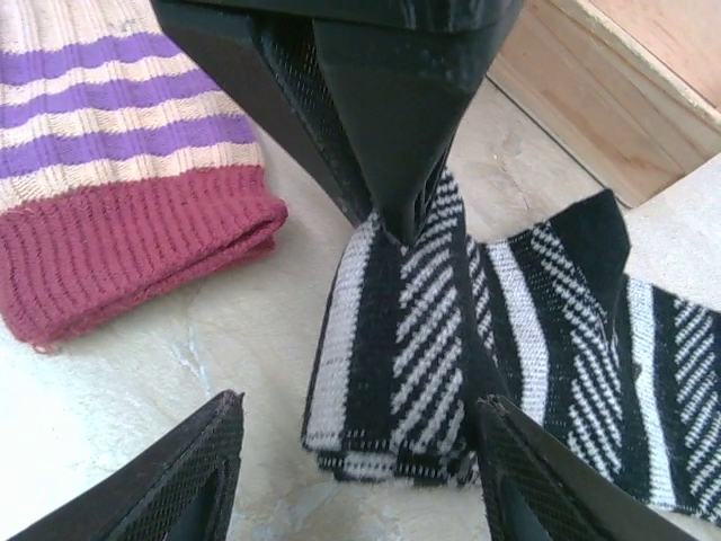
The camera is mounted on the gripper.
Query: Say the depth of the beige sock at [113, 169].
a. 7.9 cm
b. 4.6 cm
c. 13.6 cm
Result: c
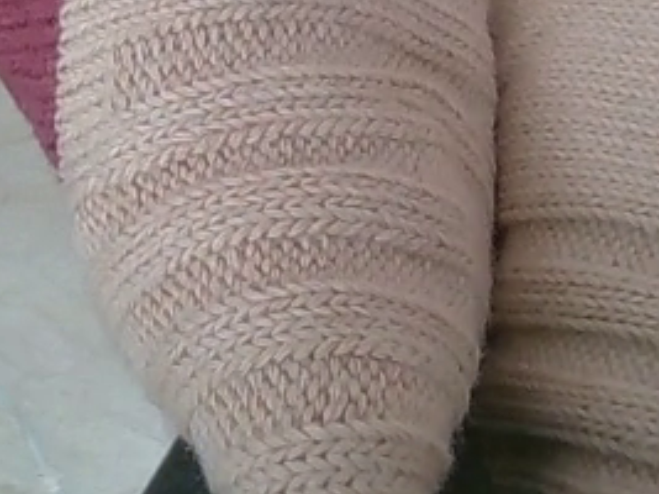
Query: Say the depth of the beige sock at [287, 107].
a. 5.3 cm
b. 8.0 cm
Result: b
